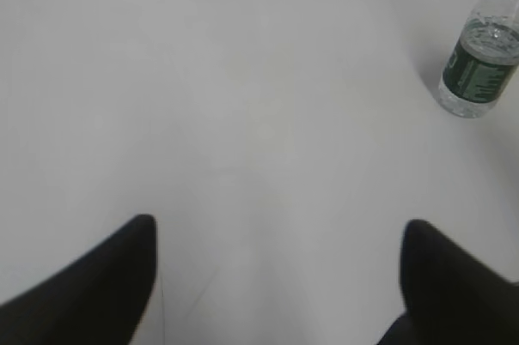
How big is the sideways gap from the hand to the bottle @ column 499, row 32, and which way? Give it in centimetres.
19.1 centimetres to the right
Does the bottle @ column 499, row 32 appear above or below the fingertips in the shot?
above
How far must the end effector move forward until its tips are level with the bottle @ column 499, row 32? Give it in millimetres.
275 millimetres
